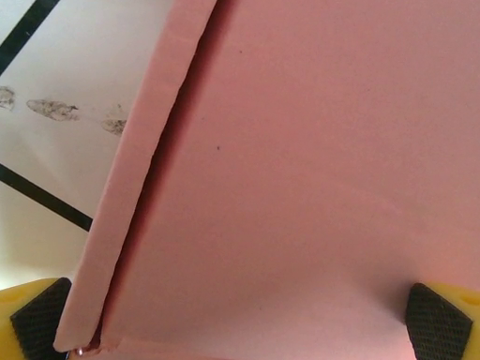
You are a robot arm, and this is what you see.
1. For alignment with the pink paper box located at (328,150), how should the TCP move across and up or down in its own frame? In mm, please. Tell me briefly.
It's 23 millimeters to the right and 31 millimeters up.
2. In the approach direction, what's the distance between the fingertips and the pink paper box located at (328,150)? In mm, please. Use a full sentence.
The pink paper box located at (328,150) lies ahead of the gripper tips, along the gripper axis, by 22 millimeters.
